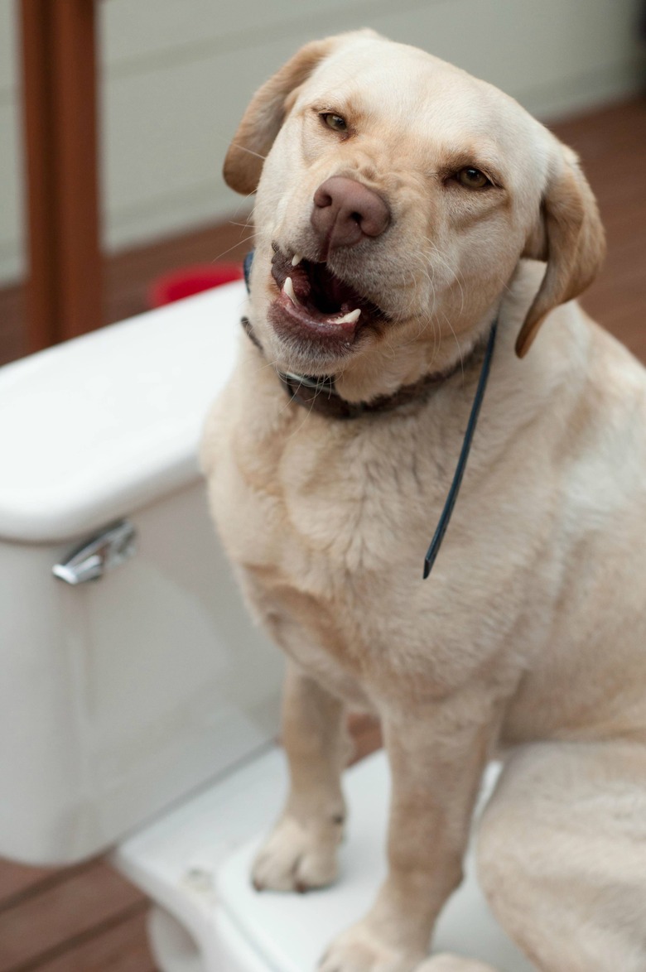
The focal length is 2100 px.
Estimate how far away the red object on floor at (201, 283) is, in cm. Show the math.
Edges: (149, 295), (239, 265)
Physical span ≈ 10.5 cm
Span in the image = sqrt((239 - 149)^2 + (295 - 265)^2) = 95 px
Distance = focal length * physical span / span in the image = 2100 * 10.5 / 95 = 232.1 cm
